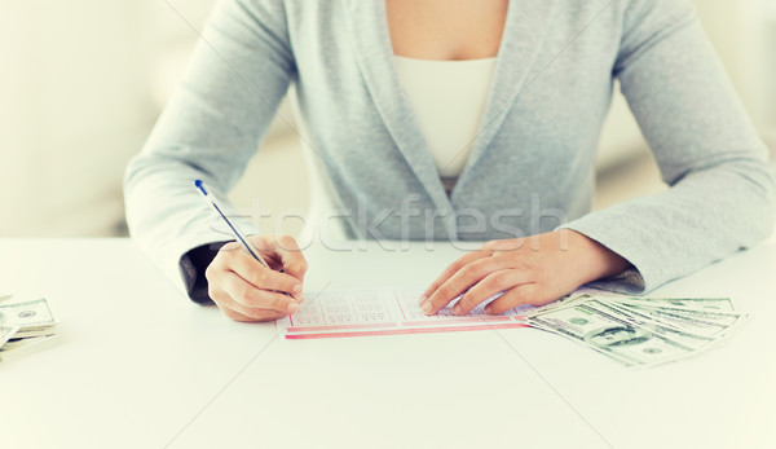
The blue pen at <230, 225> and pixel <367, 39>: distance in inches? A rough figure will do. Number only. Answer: 14
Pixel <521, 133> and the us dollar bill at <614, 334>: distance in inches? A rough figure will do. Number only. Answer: 15
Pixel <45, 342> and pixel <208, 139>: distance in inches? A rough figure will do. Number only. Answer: 15
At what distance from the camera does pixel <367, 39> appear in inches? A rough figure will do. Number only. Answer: 42
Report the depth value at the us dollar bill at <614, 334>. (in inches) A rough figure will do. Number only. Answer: 31
